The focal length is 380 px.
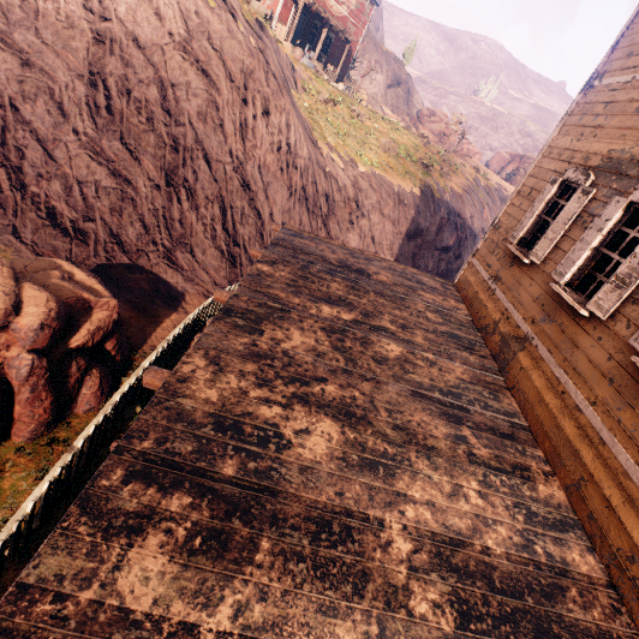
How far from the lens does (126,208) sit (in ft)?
37.5

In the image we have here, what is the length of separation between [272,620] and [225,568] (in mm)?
426

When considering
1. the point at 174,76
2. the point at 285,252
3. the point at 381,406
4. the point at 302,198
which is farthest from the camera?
the point at 302,198

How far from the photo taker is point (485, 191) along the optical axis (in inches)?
1311

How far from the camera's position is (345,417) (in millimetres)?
4136

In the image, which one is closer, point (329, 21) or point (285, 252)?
point (285, 252)

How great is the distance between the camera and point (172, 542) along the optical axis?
2.66 m

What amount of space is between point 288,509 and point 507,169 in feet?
215

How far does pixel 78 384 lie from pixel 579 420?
7.86 meters

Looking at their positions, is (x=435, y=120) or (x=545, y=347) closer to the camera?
(x=545, y=347)

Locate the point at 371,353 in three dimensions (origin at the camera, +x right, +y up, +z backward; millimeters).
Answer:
(754, -474, -5410)

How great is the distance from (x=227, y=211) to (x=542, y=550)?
40.5 feet

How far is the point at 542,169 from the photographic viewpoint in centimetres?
751

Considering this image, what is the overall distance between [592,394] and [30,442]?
8260 millimetres

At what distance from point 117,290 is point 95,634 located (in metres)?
9.73

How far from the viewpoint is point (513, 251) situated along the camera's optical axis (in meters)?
6.98

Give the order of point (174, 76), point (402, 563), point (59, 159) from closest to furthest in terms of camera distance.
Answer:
point (402, 563) → point (59, 159) → point (174, 76)

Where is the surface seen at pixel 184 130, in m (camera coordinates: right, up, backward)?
(-4.23, 6.00, -12.26)

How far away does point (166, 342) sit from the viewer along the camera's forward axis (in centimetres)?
829

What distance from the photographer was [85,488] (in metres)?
2.79

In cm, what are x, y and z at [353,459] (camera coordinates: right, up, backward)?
(34, -133, -369)

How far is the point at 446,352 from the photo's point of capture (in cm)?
612
